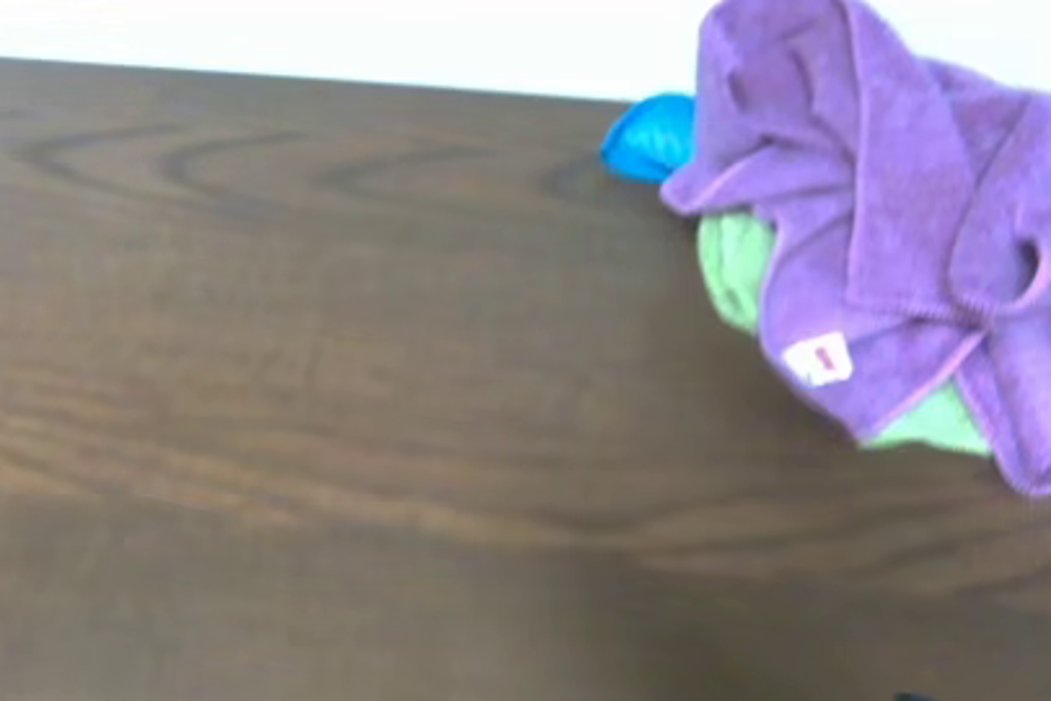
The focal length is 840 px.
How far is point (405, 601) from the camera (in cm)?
36.5
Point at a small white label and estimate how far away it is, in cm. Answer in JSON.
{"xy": [821, 360], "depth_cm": 38.7}
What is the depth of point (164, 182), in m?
0.517
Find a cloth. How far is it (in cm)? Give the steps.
Position in the image: (969, 200)
Opposite edges: (836, 418), (965, 71)
Span in pixels = √((965 - 836)² + (418 - 71)²) = 370 px
Real span ≈ 17.3 cm
Distance from the camera = focal length · real span / span in pixels = 840 · 17.3 / 370 = 39.3 cm
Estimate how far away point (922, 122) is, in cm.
37.2
